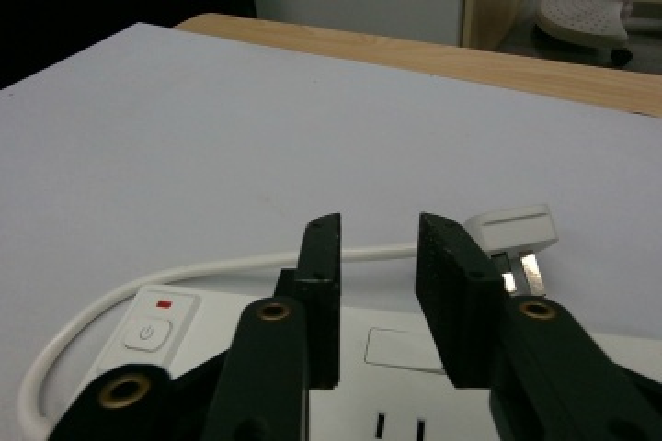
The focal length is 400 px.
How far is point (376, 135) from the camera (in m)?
0.274
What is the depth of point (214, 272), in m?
0.198
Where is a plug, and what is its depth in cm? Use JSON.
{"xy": [515, 232], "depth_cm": 16.3}
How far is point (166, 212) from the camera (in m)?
0.247
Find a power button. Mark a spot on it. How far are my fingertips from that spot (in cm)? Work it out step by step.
Where the fingertips would meet: pixel (376, 243), depth ~ 11.2 cm
Power button: pixel (149, 329), depth ~ 15.9 cm
Forward = object depth - fingertip depth = 15.9 - 11.2 = 4.7 cm
Right of the fingertips ~ -8.7 cm
Down from the fingertips ~ 3.7 cm
Total distance = sqrt(forward**2 + right**2 + down**2) = sqrt(4.7**2 + (-8.7)**2 + 3.7**2) = 10.6 cm
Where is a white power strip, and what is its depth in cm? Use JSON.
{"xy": [396, 401], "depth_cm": 13.0}
